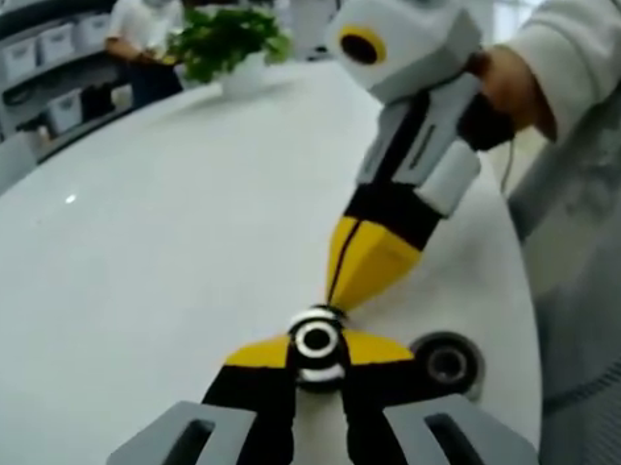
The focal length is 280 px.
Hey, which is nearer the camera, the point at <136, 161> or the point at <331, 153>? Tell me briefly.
The closer one is the point at <331, 153>.
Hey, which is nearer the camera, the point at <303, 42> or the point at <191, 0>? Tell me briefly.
The closer one is the point at <191, 0>.
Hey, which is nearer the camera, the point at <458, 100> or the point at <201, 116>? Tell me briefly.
The closer one is the point at <458, 100>.
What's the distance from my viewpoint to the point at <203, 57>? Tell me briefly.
That's 24.2 inches.
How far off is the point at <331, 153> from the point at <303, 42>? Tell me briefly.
roughly 203.3 inches
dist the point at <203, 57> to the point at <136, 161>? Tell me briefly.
Roughly 15.8 inches in a straight line.
